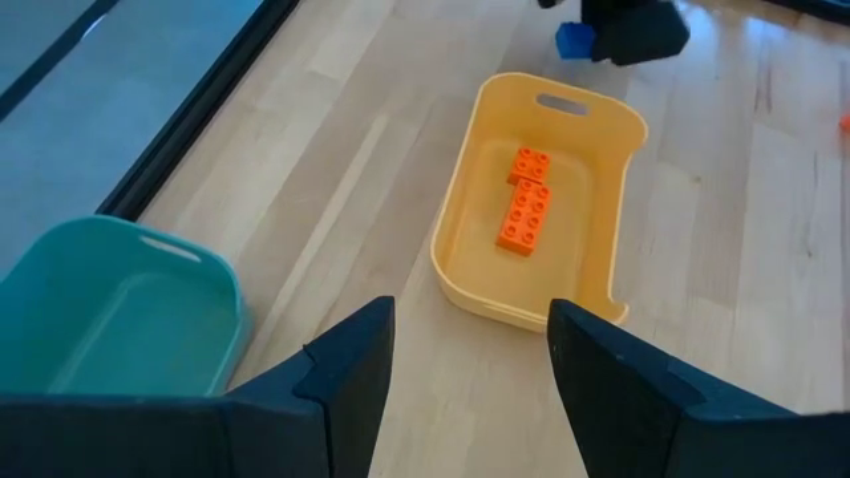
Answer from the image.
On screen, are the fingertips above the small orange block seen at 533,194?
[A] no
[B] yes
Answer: A
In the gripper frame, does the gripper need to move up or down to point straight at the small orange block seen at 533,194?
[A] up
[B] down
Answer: B
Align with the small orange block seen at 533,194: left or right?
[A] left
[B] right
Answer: B
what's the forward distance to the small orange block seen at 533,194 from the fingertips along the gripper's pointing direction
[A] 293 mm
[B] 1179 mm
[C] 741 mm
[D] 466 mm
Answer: A
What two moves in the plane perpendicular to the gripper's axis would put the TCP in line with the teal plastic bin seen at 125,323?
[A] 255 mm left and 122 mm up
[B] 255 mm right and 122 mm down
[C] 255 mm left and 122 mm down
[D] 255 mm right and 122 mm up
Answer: C
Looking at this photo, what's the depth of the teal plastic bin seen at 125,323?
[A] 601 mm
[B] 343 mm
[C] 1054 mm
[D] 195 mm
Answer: B
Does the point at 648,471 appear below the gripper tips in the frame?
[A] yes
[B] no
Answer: A
